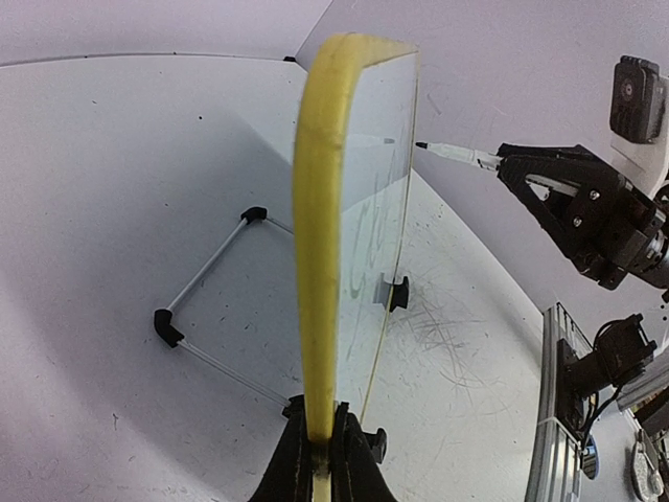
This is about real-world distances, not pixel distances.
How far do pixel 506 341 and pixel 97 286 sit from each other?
474 mm

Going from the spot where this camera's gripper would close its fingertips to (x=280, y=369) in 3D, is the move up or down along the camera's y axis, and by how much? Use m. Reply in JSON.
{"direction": "down", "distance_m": 0.035}

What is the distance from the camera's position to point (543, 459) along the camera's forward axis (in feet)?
1.02

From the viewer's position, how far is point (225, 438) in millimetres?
184

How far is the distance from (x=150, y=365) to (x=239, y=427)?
6.6cm

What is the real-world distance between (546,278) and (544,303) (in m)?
0.05

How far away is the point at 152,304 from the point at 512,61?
2.075 feet

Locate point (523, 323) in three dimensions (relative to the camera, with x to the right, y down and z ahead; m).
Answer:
(0.317, 0.127, 0.502)

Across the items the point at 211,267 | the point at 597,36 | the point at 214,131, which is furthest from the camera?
the point at 597,36

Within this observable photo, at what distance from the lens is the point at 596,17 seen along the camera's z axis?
0.39 m

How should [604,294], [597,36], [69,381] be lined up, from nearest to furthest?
[69,381] → [597,36] → [604,294]

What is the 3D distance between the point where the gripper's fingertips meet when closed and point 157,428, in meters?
0.13

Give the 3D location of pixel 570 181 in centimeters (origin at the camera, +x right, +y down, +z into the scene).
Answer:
(15.3, -3.9, 18.5)

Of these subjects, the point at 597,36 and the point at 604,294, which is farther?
the point at 604,294

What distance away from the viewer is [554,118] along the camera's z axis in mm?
494

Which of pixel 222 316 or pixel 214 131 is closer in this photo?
pixel 222 316

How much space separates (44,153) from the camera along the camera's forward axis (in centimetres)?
22.5

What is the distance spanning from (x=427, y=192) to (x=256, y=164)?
0.34 meters

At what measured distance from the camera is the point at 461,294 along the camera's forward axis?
1.452 ft

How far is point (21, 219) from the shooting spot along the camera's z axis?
18.4 centimetres

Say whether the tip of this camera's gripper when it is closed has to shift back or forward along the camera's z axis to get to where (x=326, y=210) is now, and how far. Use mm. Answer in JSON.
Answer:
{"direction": "back", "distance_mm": 48}

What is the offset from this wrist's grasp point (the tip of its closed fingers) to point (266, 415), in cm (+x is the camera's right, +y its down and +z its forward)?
(-3.8, 5.8, 11.4)

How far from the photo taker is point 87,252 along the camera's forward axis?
204 millimetres

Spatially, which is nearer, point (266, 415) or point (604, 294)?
point (266, 415)

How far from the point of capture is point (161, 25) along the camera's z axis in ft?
1.36

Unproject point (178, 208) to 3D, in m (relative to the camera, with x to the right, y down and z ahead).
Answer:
(-0.121, -0.029, 0.275)

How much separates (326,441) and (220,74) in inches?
20.34
